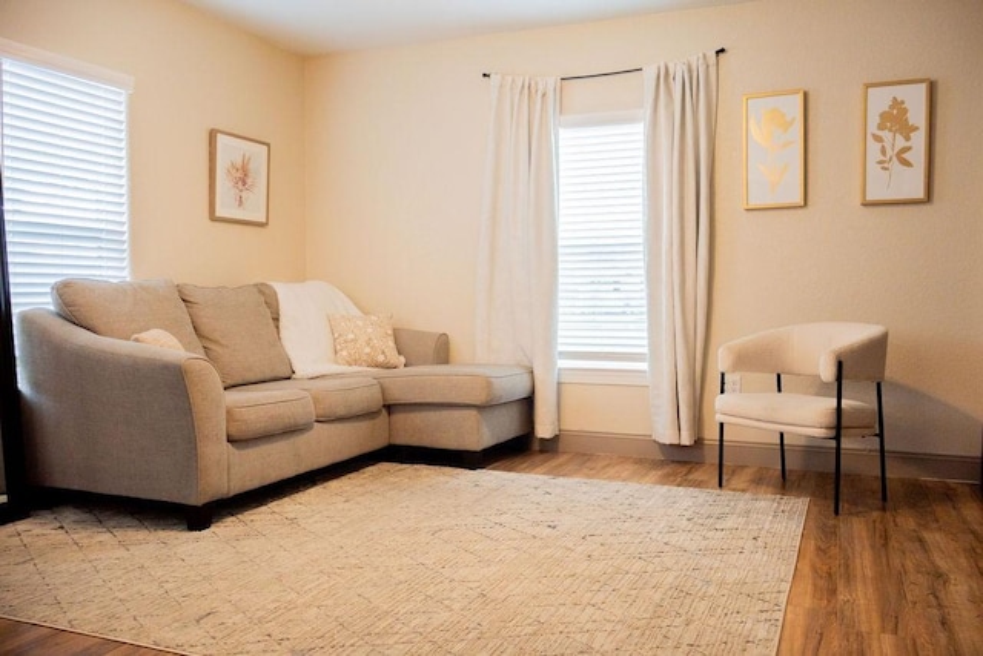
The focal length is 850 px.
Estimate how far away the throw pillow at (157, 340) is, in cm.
360.1
